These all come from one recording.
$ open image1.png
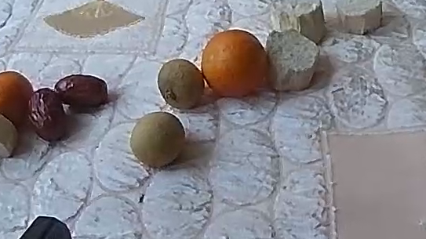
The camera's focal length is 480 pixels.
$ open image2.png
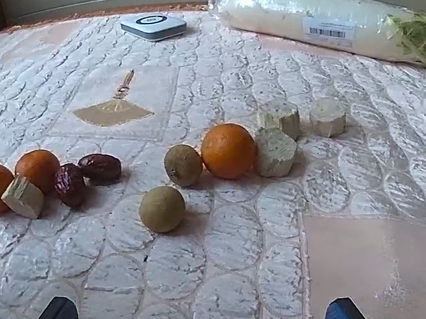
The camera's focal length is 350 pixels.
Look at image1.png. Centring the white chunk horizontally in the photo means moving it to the left.
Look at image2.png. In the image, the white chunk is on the left.
